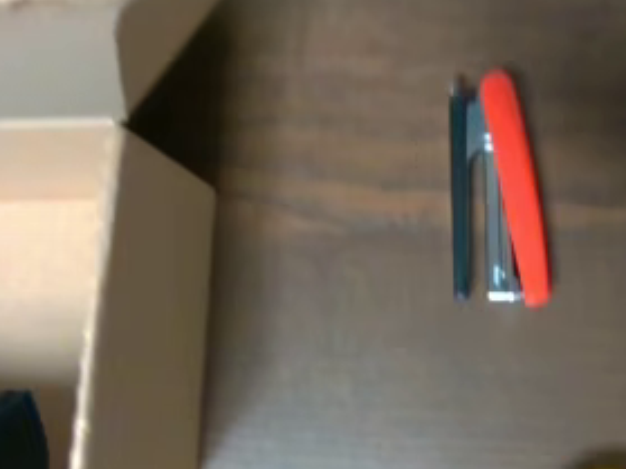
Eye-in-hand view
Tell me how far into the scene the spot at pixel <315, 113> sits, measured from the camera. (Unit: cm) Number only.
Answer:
35.7
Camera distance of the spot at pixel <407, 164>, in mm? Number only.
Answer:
341
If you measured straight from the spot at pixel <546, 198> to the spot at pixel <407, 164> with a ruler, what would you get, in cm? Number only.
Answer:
6.6
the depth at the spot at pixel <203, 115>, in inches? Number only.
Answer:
14.6
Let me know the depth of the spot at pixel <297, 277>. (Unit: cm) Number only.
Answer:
34.4
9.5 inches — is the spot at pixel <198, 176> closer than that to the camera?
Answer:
no
